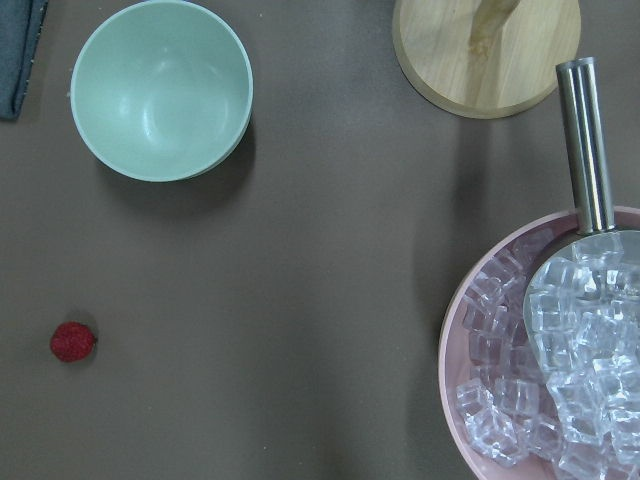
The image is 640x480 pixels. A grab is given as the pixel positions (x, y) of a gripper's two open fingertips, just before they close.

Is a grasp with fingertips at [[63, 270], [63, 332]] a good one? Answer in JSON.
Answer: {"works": false, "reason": "finger_hits_object"}

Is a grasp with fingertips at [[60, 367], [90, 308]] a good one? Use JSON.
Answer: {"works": true}

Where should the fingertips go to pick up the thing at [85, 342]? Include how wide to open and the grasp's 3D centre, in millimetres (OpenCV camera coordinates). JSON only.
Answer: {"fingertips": [[70, 307], [88, 370]], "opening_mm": 54, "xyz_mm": [-198, 83, 380]}

